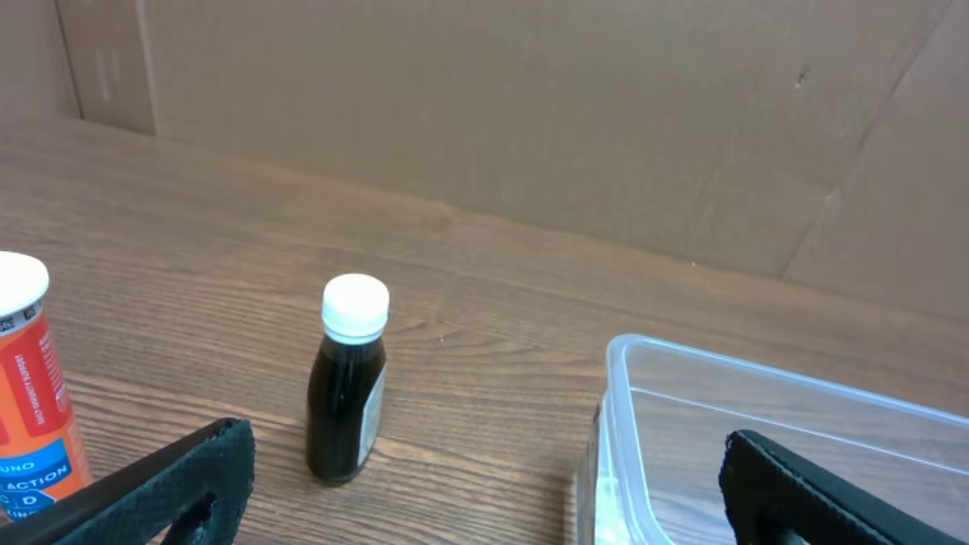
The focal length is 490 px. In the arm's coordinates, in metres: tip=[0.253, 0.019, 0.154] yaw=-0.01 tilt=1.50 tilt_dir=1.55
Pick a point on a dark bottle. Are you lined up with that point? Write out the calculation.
Dark bottle: pixel (344, 395)
Going straight down, the gripper lands: below the image
Offset right in the image ~ -0.045 m
Offset up in the image ~ 0.106 m
Image right, in the arm's axes = (cos(yaw), sin(yaw)) = (cos(-0.01), sin(-0.01)) = (1.000, -0.010)
Image up, in the arm's axes = (-sin(yaw), cos(yaw)) = (0.010, 1.000)
Move = offset right * image right + offset up * image up = -0.045 * (1.000, -0.010) + 0.106 * (0.010, 1.000) = (-0.044, 0.106) m
Goal = tip + move = (0.253, 0.019) + (-0.044, 0.106) = (0.209, 0.125) m
Distance to move = sqrt((-0.044)**2 + 0.106**2) = 0.115 m
Lined up (within 0.02 m)? 0.115 >= 0.02, so no
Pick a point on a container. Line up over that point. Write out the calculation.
Container: pixel (633, 506)
Going straight down, the gripper lands: below the image
Offset right in the image ~ 0.073 m
Offset up in the image ~ 0.049 m
Image right, in the arm's axes = (cos(yaw), sin(yaw)) = (cos(-0.01), sin(-0.01)) = (1.000, -0.010)
Image up, in the arm's axes = (-sin(yaw), cos(yaw)) = (0.010, 1.000)
Move = offset right * image right + offset up * image up = 0.073 * (1.000, -0.010) + 0.049 * (0.010, 1.000) = (0.073, 0.048) m
Goal = tip + move = (0.253, 0.019) + (0.073, 0.048) = (0.326, 0.067) m
Distance to move = sqrt(0.073**2 + 0.048**2) = 0.087 m
Lined up already (within 0.02 m)? 0.087 >= 0.02, so no
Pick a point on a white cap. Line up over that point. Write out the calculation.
White cap: pixel (355, 292)
Going straight down, the gripper lands: below the image
Offset right in the image ~ -0.049 m
Offset up in the image ~ 0.124 m
Image right, in the arm's axes = (cos(yaw), sin(yaw)) = (cos(-0.01), sin(-0.01)) = (1.000, -0.010)
Image up, in the arm's axes = (-sin(yaw), cos(yaw)) = (0.010, 1.000)
Move = offset right * image right + offset up * image up = -0.049 * (1.000, -0.010) + 0.124 * (0.010, 1.000) = (-0.048, 0.124) m
Goal = tip + move = (0.253, 0.019) + (-0.048, 0.124) = (0.205, 0.143) m
Distance to move = sqrt((-0.048)**2 + 0.124**2) = 0.133 m
Lined up already (within 0.02 m)? 0.133 >= 0.02, so no
